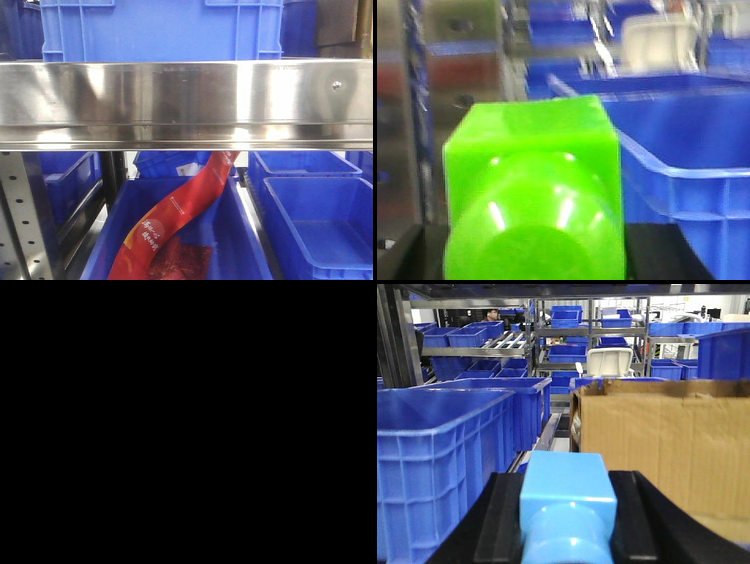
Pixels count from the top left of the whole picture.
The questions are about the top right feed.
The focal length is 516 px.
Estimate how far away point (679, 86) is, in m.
1.10
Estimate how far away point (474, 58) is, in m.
0.31
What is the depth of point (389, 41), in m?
0.30
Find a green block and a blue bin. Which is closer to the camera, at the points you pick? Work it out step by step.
Green block: pixel (532, 218), depth: about 8.3 cm
Blue bin: pixel (748, 187), depth: about 32.0 cm
Compare the depths: 8.3 < 32.0
Answer: green block
